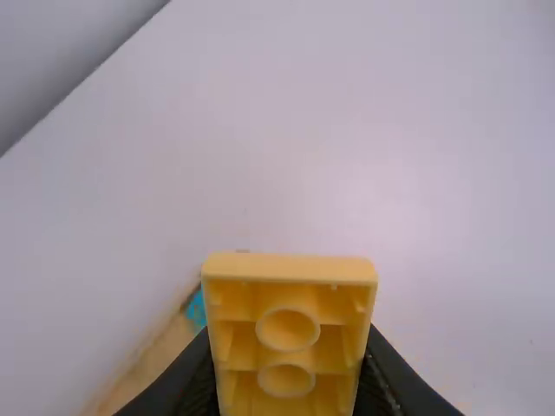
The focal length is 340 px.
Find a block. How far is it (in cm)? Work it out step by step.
Position in the image: (288, 316)
Endpoints: (209, 334), (368, 334)
Span in pixels = 368 - 209 = 159 px
True span ~ 3.1 cm
Depth = focal length * true span / span in pixels = 340 * 3.1 / 159 = 6.6 cm
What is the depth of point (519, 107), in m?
0.32
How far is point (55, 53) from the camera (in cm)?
28.2
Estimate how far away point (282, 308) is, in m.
0.06
